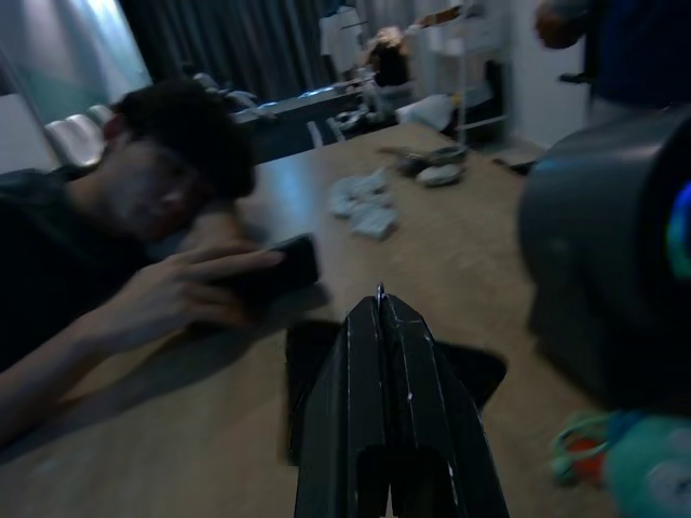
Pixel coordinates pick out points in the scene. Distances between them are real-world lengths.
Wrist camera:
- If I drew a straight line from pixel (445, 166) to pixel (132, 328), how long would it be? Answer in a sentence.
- I get 461 mm.
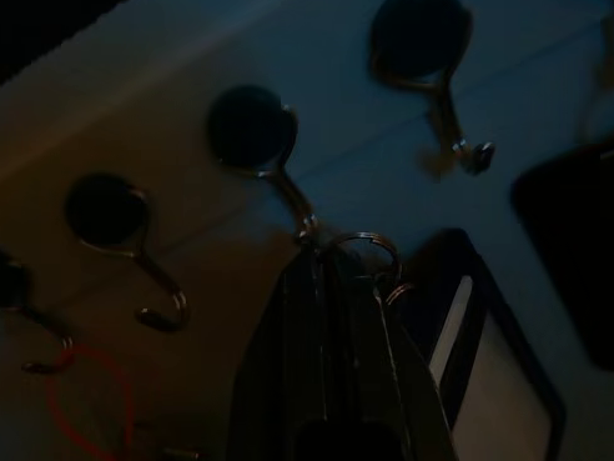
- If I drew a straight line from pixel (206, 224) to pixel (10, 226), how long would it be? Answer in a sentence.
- I get 47 mm.
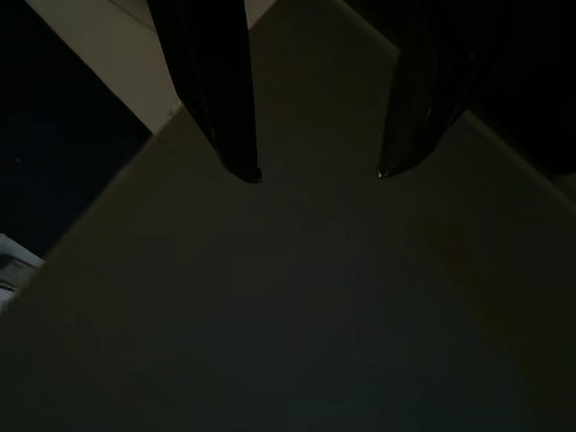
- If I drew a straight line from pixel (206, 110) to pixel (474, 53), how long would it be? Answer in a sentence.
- I get 54 mm.
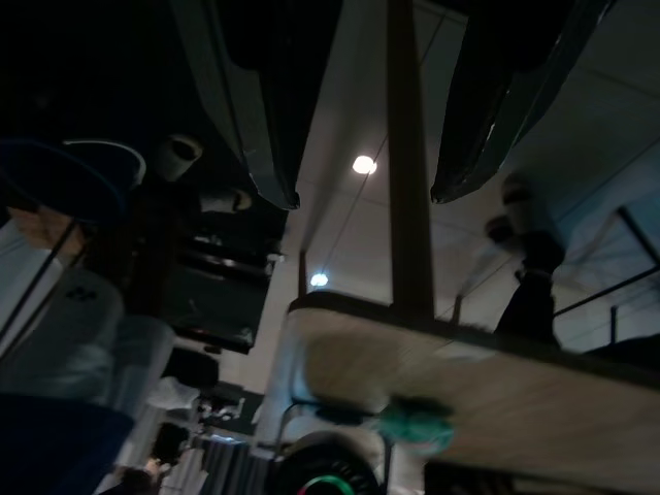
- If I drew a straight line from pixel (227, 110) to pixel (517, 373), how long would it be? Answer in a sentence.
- I get 330 mm.
